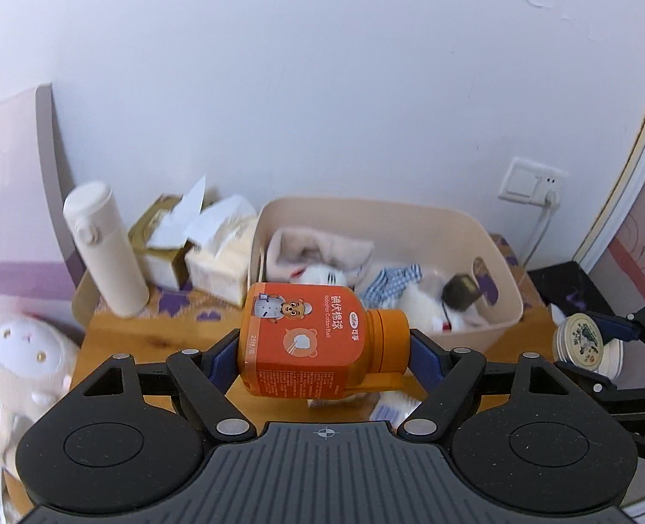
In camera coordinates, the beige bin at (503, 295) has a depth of 34.4 cm.
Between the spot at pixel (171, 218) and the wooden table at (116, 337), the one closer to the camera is the wooden table at (116, 337).
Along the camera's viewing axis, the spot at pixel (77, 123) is 34.3 cm out.
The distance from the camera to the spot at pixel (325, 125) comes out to 43.4 cm.
